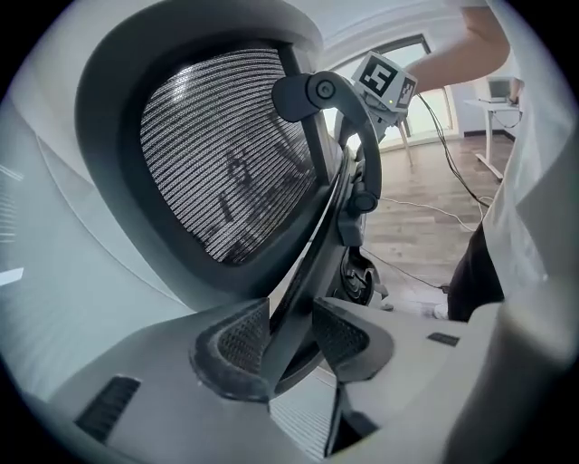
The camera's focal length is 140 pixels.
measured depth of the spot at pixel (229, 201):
103 millimetres
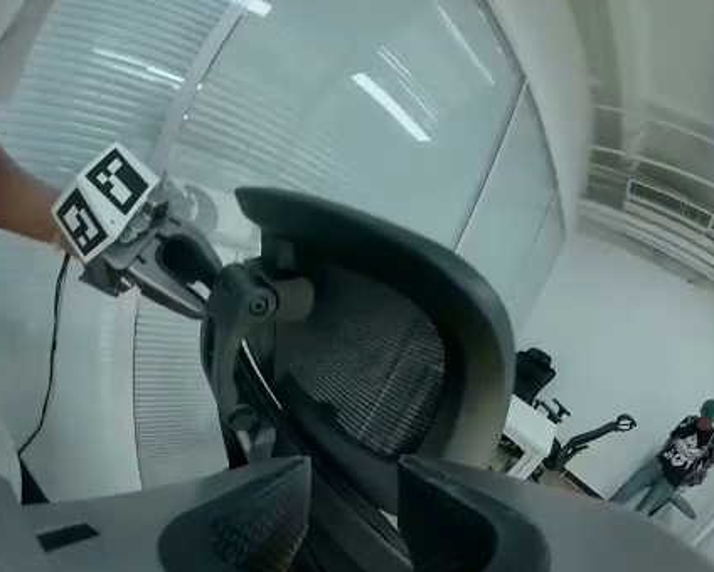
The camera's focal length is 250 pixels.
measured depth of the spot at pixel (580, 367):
2118 millimetres
